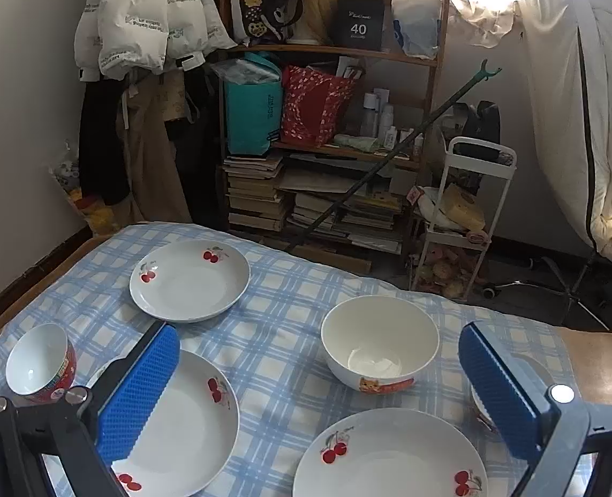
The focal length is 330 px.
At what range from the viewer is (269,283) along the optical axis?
498 millimetres

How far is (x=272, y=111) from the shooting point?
966 millimetres

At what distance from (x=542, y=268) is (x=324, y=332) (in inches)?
49.78

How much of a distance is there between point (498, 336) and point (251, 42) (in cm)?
101.5

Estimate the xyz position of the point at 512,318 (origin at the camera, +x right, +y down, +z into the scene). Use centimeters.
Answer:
(33.6, 12.1, 45.7)

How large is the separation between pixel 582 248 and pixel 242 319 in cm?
151.9

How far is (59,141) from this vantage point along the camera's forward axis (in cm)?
94.8

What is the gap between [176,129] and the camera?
3.513 ft

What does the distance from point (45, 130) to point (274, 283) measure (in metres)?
1.099

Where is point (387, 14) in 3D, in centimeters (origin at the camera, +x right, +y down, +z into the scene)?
(24.6, -71.3, 80.5)

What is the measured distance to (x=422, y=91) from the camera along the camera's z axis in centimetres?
103.7

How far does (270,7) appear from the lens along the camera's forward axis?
0.809 m

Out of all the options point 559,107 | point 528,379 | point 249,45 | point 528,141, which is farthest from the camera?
point 528,141

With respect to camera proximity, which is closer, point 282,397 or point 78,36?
point 282,397

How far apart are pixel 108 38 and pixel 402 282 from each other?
1170mm

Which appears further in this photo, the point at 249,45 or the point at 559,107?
the point at 249,45

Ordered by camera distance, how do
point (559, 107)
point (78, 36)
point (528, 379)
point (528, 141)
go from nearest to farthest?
point (528, 379) < point (559, 107) < point (78, 36) < point (528, 141)

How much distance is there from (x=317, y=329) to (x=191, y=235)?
0.320 m

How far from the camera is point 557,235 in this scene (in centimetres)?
115.0

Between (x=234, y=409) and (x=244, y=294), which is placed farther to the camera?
(x=244, y=294)

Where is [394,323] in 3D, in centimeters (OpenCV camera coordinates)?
(11.3, 9.8, 40.7)

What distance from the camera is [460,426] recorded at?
30.6 cm

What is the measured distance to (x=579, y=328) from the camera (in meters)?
0.838
